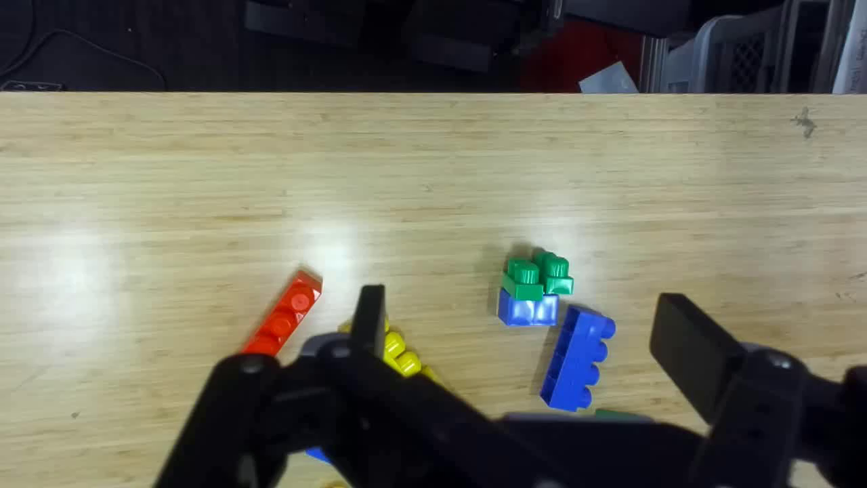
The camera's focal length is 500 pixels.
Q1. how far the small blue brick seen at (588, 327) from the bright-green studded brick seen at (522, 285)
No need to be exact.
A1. The distance is about 12 cm.

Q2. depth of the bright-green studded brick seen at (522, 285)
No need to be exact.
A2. 54 cm from the camera.

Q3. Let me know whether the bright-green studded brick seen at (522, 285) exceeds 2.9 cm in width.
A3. Yep.

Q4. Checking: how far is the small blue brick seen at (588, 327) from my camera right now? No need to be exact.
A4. The small blue brick seen at (588, 327) sits about 60 cm away.

